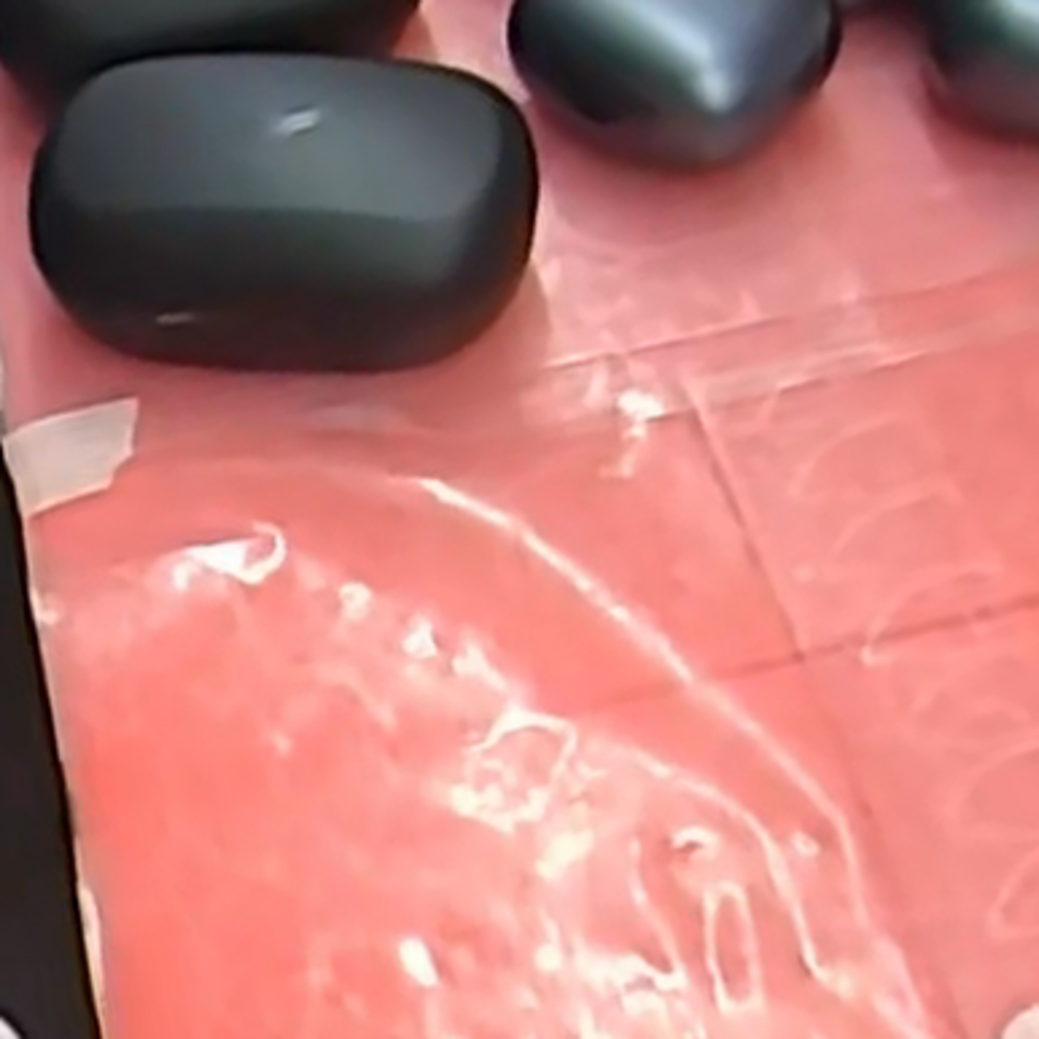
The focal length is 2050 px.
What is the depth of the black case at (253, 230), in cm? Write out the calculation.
Opposite edges: (29, 212), (537, 212)
Actual size ≈ 8.9 cm
Size in pixels = 537 - 29 = 508 px
Depth = focal length * actual size / size in pixels = 2050 * 8.9 / 508 = 35.9 cm
